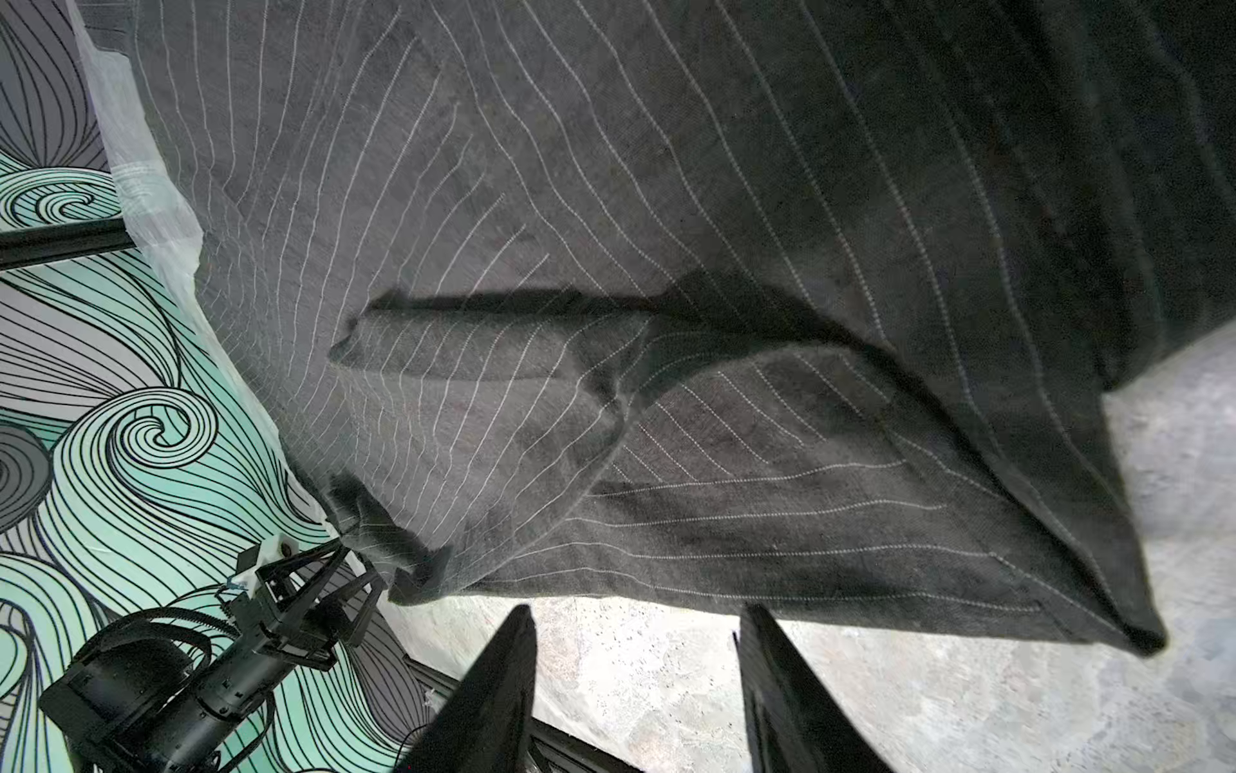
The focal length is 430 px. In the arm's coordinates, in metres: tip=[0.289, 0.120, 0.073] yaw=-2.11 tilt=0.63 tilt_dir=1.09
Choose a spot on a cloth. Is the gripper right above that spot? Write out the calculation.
Cloth: pixel (702, 296)
Where the gripper would land: (743, 468)
Gap right in the picture ~ -0.017 m
Gap up in the picture ~ 0.052 m
Picture right, in the arm's axes = (cos(yaw), sin(yaw)) = (cos(-2.11), sin(-2.11)) = (-0.513, -0.858)
Picture up, in the arm's axes = (-sin(yaw), cos(yaw)) = (0.858, -0.513)
Move = gap right * picture right + gap up * picture up = -0.017 * (-0.513, -0.858) + 0.052 * (0.858, -0.513) = (0.053, -0.012) m
Goal = tip + move = (0.289, 0.120) + (0.053, -0.012) = (0.342, 0.108) m
Distance to move = sqrt(0.053**2 + (-0.012)**2) = 0.054 m
Lined up (within 0.02 m)? 0.054 >= 0.02, so no
